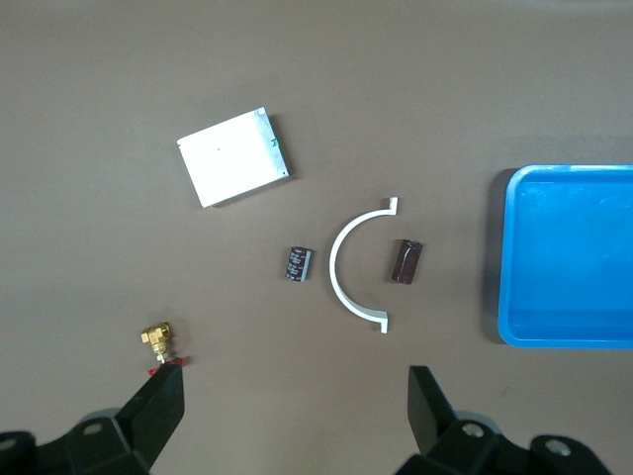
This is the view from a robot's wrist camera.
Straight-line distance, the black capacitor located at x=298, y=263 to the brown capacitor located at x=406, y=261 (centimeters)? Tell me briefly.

Straight line: 15.7 centimetres.

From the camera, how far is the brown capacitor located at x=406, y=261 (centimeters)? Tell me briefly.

That's 55.1 centimetres.

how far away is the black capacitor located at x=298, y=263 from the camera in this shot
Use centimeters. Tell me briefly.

The black capacitor located at x=298, y=263 sits about 55.5 centimetres away.

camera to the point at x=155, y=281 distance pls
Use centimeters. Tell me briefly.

I'd say 59.3 centimetres.

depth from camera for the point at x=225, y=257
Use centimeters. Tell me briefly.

Its depth is about 58.5 centimetres.

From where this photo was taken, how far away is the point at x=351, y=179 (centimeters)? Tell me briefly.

About 56.5 centimetres from the camera.

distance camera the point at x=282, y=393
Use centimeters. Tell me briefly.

Estimated at 61.1 centimetres.

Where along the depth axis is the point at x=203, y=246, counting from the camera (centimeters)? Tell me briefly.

It's 58.4 centimetres away.

